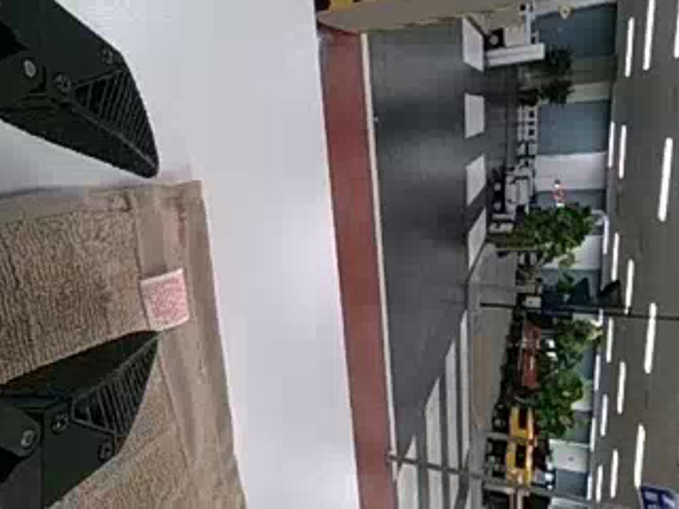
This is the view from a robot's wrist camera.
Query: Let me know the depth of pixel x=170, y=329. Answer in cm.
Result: Pixel x=170, y=329 sits about 22.8 centimetres away.
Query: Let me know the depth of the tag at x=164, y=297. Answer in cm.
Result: The tag at x=164, y=297 sits about 22.0 centimetres away.
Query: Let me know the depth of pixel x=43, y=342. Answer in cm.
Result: Pixel x=43, y=342 sits about 17.5 centimetres away.
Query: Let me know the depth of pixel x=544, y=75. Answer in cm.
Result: Pixel x=544, y=75 sits about 1261.1 centimetres away.
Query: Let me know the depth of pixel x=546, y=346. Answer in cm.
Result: Pixel x=546, y=346 sits about 1192.5 centimetres away.
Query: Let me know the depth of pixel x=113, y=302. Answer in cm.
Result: Pixel x=113, y=302 sits about 20.2 centimetres away.
